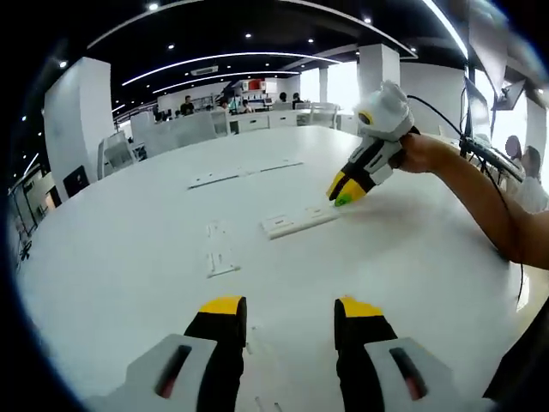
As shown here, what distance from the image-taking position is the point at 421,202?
28.7 cm

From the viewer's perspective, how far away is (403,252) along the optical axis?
19.3cm

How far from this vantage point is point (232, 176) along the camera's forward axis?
40.0 centimetres

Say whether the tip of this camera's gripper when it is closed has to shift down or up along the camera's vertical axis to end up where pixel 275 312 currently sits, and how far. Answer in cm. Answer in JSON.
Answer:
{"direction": "down", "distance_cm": 4.1}

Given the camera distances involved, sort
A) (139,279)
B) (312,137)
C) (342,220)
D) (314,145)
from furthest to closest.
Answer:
(312,137)
(314,145)
(342,220)
(139,279)

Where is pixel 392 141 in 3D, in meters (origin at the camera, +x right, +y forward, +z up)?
(0.148, 0.207, 0.098)

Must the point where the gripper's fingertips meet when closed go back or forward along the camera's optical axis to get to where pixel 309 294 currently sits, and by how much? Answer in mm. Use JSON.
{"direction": "forward", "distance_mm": 37}

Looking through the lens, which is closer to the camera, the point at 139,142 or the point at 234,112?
the point at 139,142

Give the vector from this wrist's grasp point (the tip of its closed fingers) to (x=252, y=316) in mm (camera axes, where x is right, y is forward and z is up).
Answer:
(-28, 19, -44)

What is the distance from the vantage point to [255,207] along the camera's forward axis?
0.955 ft

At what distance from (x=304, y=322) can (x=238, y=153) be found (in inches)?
21.30

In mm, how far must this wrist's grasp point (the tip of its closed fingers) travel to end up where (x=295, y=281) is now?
56

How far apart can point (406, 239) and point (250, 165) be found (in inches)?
15.39

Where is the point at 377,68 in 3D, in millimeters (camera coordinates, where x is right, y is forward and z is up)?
(1940, 2559, 3046)

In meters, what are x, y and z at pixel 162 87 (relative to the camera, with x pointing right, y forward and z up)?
(-4.148, 3.907, 4.150)

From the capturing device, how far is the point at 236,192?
1.098ft

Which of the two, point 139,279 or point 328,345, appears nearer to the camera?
point 328,345

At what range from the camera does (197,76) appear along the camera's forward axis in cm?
427.9

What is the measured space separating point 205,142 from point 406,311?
0.95 metres

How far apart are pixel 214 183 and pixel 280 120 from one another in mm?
2114

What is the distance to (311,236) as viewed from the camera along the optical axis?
23.0 centimetres

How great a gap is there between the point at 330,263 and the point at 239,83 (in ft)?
20.76

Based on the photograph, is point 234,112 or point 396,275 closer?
point 396,275

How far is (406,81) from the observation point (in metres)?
2.91

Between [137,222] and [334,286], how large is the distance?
355mm

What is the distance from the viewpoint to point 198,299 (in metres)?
0.15

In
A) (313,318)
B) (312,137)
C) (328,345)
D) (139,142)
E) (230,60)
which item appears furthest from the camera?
(230,60)
